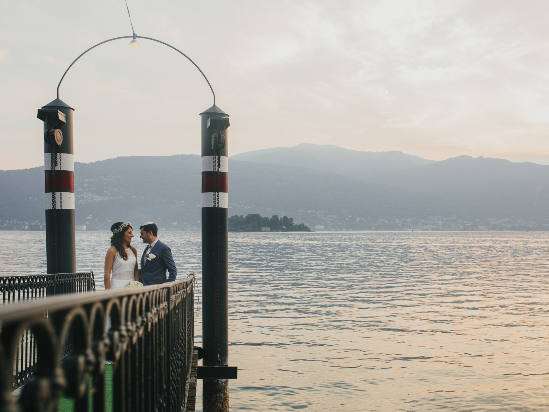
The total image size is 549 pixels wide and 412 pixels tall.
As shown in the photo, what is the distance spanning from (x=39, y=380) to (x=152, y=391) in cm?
191

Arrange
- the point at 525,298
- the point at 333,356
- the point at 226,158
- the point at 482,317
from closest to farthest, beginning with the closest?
1. the point at 226,158
2. the point at 333,356
3. the point at 482,317
4. the point at 525,298

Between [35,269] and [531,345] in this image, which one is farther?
[35,269]

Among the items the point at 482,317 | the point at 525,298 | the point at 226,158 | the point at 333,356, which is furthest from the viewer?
the point at 525,298

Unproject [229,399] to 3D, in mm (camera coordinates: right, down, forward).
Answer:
(-742, 3162, 7724)

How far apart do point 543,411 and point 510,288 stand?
19870mm

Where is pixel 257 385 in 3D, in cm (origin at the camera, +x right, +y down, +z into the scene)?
(-31, 337, 890)

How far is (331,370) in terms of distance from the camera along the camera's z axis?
9612 mm

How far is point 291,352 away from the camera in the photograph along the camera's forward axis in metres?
11.0

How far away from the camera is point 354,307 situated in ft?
59.5

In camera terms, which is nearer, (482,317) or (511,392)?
(511,392)

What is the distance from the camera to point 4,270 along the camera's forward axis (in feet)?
119

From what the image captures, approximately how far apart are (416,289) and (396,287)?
1.27 m

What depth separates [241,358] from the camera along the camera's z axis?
10.7 metres

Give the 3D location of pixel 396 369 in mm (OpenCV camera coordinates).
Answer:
(2514, 3354, 9756)

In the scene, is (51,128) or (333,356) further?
(333,356)

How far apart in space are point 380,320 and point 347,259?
121 feet

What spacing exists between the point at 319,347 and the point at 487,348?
4067 millimetres

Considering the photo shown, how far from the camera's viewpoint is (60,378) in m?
1.17

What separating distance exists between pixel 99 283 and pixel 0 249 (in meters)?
57.3

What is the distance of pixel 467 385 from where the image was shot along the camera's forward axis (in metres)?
8.77

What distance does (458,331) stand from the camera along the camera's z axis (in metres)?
13.5

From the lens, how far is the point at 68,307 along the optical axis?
1.29m
